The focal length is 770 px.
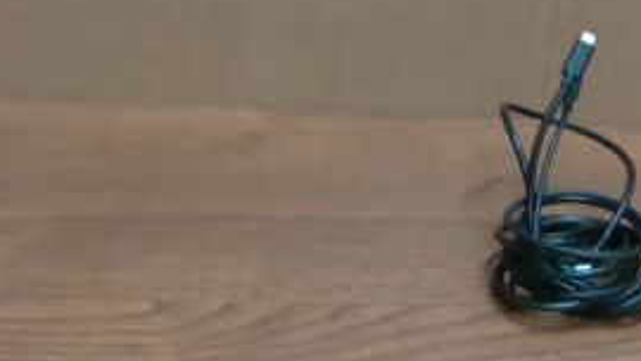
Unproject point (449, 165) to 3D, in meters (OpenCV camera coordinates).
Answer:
(0.093, -0.011, 0.543)

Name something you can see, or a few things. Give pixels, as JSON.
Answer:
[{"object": "cables", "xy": [587, 245]}]

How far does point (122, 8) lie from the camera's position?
23.62 inches

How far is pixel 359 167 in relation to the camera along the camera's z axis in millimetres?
539

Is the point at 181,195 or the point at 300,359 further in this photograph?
the point at 181,195

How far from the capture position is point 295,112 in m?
0.622

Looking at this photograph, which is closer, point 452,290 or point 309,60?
point 452,290

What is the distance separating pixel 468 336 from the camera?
376 millimetres

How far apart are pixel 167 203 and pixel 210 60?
15.9 centimetres

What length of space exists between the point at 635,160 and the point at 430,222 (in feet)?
0.624

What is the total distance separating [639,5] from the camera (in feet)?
1.870

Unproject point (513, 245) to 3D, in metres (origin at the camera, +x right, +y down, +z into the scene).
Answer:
(0.102, 0.034, 0.394)

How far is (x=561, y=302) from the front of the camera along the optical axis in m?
0.380

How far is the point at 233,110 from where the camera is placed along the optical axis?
0.625 metres

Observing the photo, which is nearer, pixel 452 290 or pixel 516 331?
pixel 516 331

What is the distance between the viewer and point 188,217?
0.479m

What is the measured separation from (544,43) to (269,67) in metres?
0.214

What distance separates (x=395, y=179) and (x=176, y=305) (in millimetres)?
184
